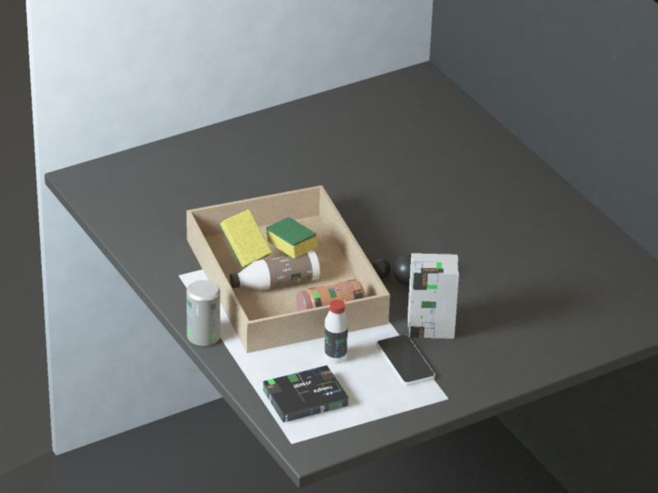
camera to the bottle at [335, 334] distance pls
Depth: 4.54 meters.

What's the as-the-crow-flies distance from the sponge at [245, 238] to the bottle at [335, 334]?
Somewhere around 0.34 meters.

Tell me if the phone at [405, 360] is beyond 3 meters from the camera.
Yes.

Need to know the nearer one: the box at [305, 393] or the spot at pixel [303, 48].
That's the box at [305, 393].

